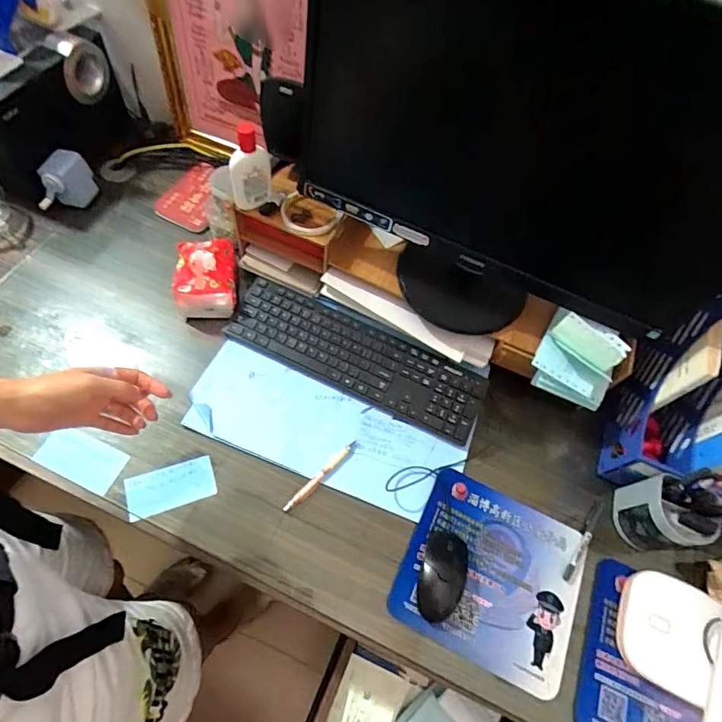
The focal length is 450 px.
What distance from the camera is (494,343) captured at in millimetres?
700

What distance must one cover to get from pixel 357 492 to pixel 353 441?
7.6 cm

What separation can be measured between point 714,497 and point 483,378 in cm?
33.7

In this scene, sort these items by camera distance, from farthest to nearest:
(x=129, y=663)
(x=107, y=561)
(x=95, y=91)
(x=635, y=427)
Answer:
1. (x=95, y=91)
2. (x=107, y=561)
3. (x=635, y=427)
4. (x=129, y=663)

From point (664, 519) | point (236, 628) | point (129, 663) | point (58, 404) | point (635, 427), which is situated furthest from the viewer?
point (236, 628)

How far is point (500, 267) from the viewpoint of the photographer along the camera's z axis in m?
0.628

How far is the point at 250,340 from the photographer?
75.3cm

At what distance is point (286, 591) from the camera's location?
597 mm

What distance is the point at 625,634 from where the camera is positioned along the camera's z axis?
601 mm

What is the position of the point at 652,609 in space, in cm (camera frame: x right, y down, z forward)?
(39.0, 33.3, 60.0)

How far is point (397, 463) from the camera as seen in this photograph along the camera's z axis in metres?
0.679

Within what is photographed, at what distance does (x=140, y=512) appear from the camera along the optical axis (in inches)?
24.37

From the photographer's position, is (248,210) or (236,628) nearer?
(248,210)

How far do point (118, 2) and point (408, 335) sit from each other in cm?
83.0

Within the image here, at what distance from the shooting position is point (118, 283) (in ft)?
2.657

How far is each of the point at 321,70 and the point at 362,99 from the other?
7.5 centimetres

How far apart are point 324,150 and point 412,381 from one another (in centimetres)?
38.2

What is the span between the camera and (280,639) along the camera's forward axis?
1187 mm

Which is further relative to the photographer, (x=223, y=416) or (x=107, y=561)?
(x=107, y=561)

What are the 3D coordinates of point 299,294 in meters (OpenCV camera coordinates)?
(-0.109, -0.117, 0.789)

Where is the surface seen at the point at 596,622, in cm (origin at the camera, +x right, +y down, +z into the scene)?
(32.3, 35.9, 61.6)

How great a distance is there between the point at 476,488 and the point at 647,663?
11.62 inches

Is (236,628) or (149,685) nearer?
(149,685)
